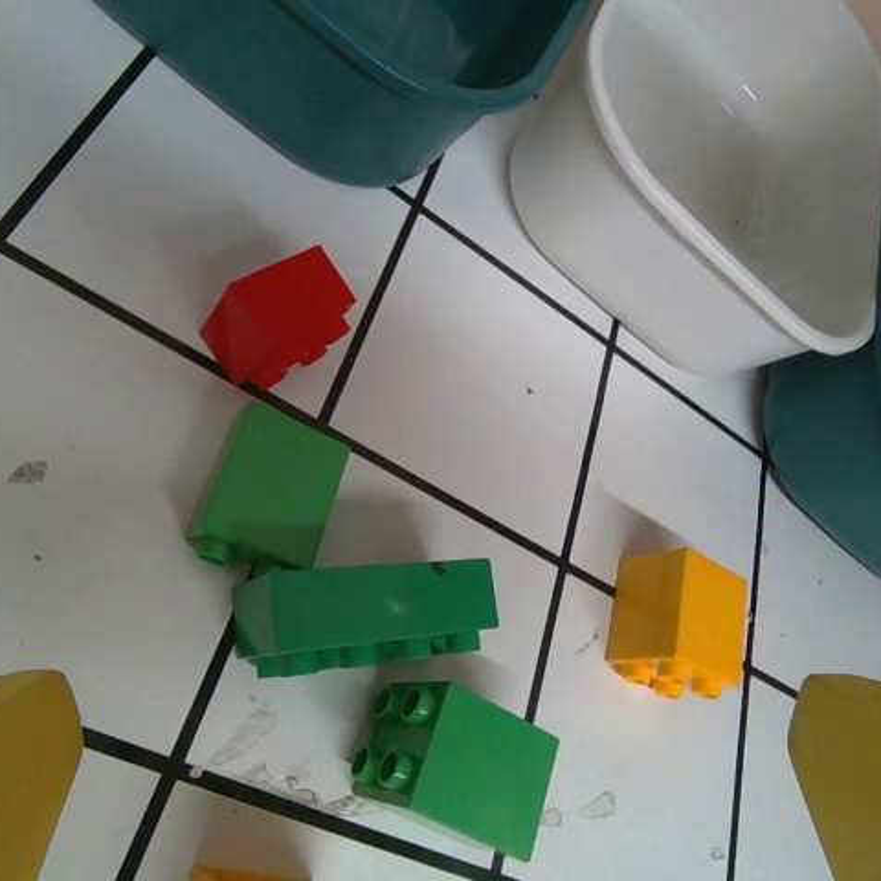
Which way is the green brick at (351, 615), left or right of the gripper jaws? left
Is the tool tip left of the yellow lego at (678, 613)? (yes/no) Yes.
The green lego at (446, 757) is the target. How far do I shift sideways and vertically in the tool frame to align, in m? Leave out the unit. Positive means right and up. 0.004, -0.075
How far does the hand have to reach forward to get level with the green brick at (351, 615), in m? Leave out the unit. 0.070
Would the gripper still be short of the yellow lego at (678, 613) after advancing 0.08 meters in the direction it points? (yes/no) Yes.
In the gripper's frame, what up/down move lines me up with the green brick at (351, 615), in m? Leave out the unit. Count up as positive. -0.043
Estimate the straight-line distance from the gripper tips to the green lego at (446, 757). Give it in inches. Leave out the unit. 3.7
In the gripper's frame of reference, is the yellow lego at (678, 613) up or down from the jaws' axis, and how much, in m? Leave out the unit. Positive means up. -0.082
